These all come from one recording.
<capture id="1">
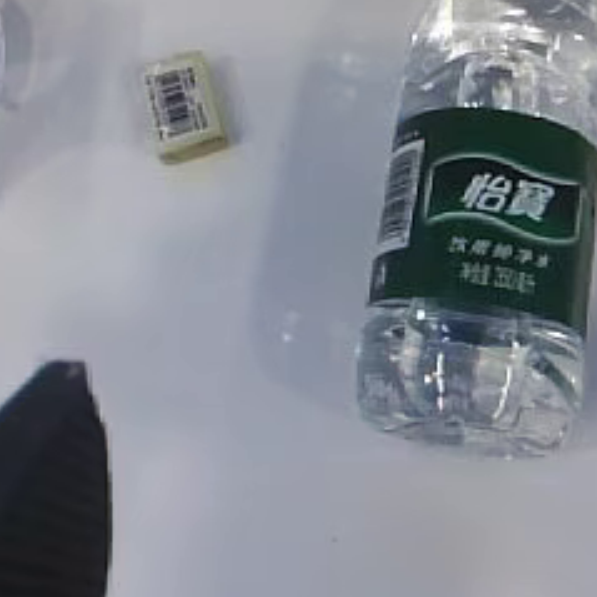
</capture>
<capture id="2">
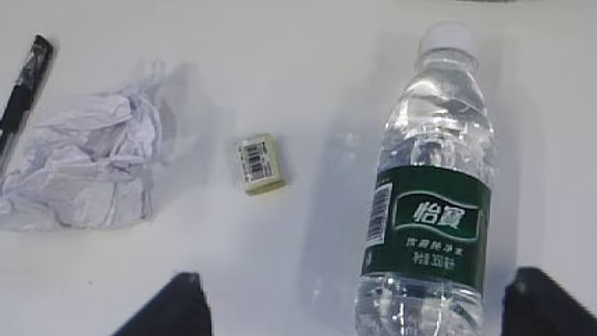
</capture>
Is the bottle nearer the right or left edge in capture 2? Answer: right
